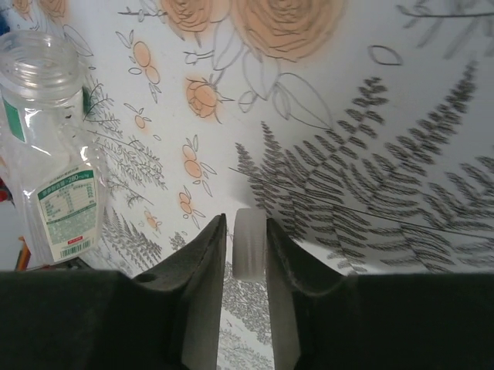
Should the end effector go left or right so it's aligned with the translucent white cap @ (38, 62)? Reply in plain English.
With respect to the fingers, the translucent white cap @ (38, 62) is located on the left.
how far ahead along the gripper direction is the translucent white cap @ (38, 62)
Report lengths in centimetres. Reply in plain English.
The fingertips would come level with the translucent white cap @ (38, 62) after a forward move of 7.4 cm.
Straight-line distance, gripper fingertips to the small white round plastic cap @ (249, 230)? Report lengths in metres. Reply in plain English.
The separation between the fingertips and the small white round plastic cap @ (249, 230) measures 0.011 m.
